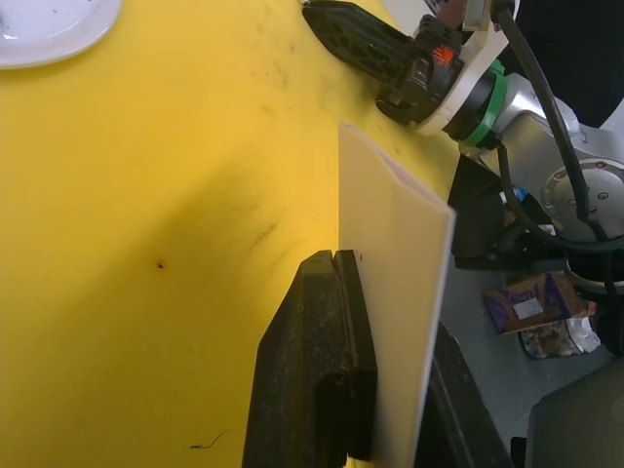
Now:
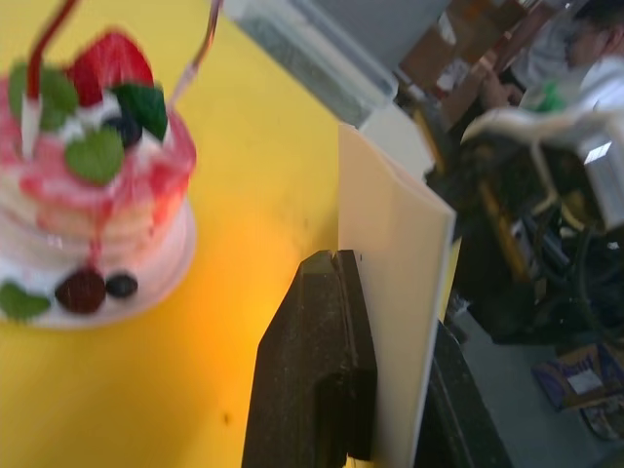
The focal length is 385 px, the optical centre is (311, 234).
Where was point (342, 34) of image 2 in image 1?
out of view
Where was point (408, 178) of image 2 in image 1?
on the gripper
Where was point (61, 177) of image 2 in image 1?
out of view
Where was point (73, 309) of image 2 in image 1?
out of view
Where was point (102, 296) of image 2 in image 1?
out of view
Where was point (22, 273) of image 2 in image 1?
out of view
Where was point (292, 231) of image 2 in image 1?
[272, 54]
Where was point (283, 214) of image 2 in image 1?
[260, 30]
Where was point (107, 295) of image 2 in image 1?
out of view
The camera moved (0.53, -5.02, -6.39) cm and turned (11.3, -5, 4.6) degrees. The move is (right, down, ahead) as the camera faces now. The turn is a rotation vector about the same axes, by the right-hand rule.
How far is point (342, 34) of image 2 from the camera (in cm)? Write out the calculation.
In image 1: out of view, so can't triangulate
Depth ≈ 54.9 cm
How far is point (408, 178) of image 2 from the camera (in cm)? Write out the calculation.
In image 1: it moves with the camera, so can't triangulate
Depth ≈ 6.0 cm
